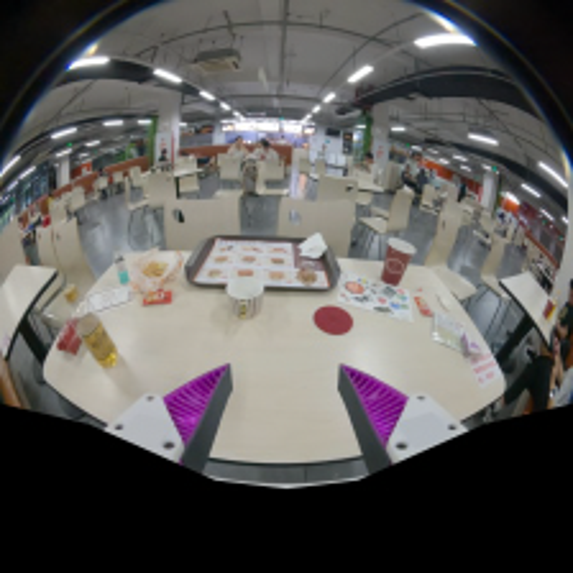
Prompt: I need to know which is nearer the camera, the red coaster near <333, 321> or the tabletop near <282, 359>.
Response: the tabletop

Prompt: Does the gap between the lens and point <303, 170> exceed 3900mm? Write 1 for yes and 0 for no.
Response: 1

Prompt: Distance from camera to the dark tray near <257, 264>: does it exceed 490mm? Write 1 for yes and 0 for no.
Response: 1

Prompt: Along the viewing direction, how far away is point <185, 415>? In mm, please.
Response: 82mm

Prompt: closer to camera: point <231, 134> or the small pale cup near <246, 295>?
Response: the small pale cup near <246, 295>

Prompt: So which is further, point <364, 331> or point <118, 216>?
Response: point <118, 216>

